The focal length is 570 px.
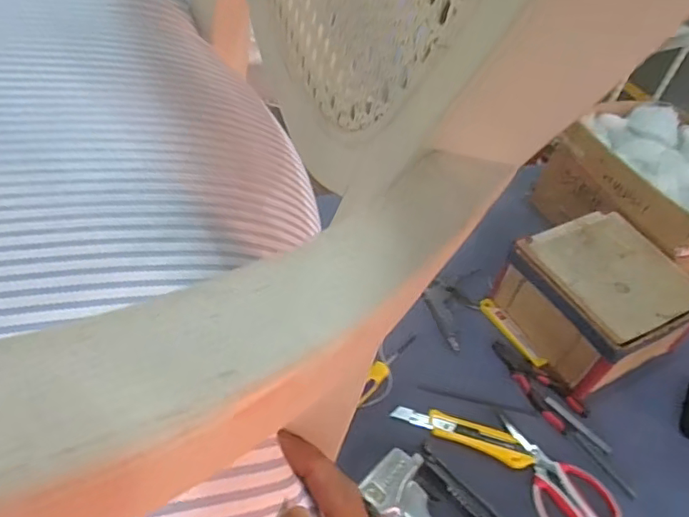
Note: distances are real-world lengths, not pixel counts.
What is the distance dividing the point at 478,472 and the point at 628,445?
261 mm

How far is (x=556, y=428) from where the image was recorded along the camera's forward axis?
790 millimetres

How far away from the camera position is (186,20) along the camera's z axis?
1.515 feet

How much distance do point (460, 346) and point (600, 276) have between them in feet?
0.751

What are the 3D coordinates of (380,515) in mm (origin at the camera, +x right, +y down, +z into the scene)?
(42, 293, 647)

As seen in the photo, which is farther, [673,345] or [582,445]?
[673,345]

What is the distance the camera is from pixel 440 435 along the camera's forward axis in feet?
2.454

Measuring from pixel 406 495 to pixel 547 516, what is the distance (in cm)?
18.5

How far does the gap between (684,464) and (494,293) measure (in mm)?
351

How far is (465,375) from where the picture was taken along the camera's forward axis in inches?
32.65

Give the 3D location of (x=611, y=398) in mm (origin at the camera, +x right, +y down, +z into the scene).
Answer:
(409, 215, 880)

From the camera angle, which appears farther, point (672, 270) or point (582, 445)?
point (672, 270)

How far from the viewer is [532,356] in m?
0.870

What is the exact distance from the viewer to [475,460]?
73.7 centimetres

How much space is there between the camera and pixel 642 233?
0.928 metres

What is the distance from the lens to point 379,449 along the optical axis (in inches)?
28.12

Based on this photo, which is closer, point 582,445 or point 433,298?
point 582,445

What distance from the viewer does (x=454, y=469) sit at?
28.25 inches

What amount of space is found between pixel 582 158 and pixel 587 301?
12.09 inches

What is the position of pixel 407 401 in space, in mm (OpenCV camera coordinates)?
(86, 196, 779)

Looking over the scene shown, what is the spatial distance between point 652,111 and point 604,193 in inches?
9.23

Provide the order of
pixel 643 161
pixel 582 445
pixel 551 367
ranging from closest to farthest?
pixel 582 445 → pixel 551 367 → pixel 643 161

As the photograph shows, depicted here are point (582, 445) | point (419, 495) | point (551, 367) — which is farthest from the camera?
point (551, 367)
